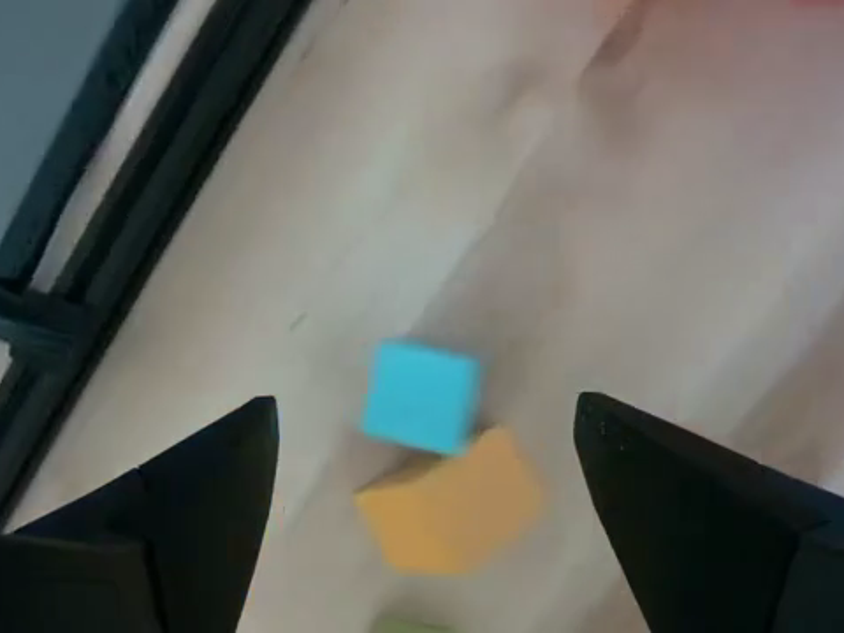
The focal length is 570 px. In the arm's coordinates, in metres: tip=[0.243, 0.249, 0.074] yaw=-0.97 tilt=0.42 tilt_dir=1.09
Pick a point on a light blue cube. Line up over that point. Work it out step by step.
Light blue cube: pixel (419, 396)
Spot straight below the gripper: (450, 391)
Error right in the image ≈ -0.010 m
Error up in the image ≈ -0.002 m
Image right, in the arm's axes = (cos(yaw), sin(yaw)) = (cos(-0.97), sin(-0.97)) = (0.565, -0.825)
Image up, in the arm's axes = (-sin(yaw), cos(yaw)) = (0.825, 0.565)
Move = error right * image right + error up * image up = -0.010 * (0.565, -0.825) + (-0.002) * (0.825, 0.565) = (-0.007, 0.007) m
Goal = tip + move = (0.243, 0.249) + (-0.007, 0.007) = (0.236, 0.256) m
Length of the move = sqrt((-0.007)^2 + 0.007^2) = 0.010 m
Already lined up (within 0.02 m)? 0.010 < 0.02, so yes
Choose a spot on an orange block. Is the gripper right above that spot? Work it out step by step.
Orange block: pixel (447, 503)
Spot straight below the gripper: (450, 391)
Error right in the image ≈ -0.002 m
Error up in the image ≈ -0.035 m
Image right, in the arm's axes = (cos(yaw), sin(yaw)) = (cos(-0.97), sin(-0.97)) = (0.565, -0.825)
Image up, in the arm's axes = (-sin(yaw), cos(yaw)) = (0.825, 0.565)
Move = error right * image right + error up * image up = -0.002 * (0.565, -0.825) + (-0.035) * (0.825, 0.565) = (-0.030, -0.018) m
Goal = tip + move = (0.243, 0.249) + (-0.030, -0.018) = (0.213, 0.231) m
Length of the move = sqrt((-0.030)^2 + (-0.018)^2) = 0.035 m
Lined up (within 0.02 m)? 0.035 >= 0.02, so no
